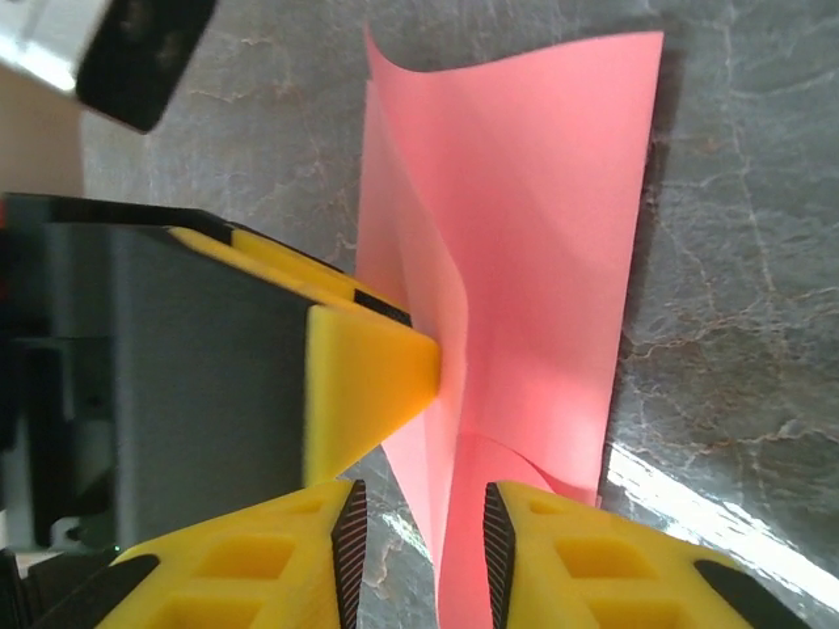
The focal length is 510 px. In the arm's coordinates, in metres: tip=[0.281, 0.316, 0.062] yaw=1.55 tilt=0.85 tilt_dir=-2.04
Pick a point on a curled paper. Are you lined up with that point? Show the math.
Curled paper: at (551, 262)
Spot straight below the gripper: (560, 438)
Gap right in the image ~ -0.004 m
Gap up in the image ~ 0.043 m
Image right, in the arm's axes = (cos(yaw), sin(yaw)) = (cos(1.55), sin(1.55)) = (0.021, 1.000)
Image up, in the arm's axes = (-sin(yaw), cos(yaw)) = (-1.000, 0.021)
Move = gap right * image right + gap up * image up = -0.004 * (0.021, 1.000) + 0.043 * (-1.000, 0.021) = (-0.043, -0.003) m
New position = tip + move = (0.281, 0.316) + (-0.043, -0.003) = (0.238, 0.313) m
Distance to move = sqrt((-0.043)**2 + (-0.003)**2) = 0.043 m
Lined up (within 0.02 m)? 0.043 >= 0.02, so no
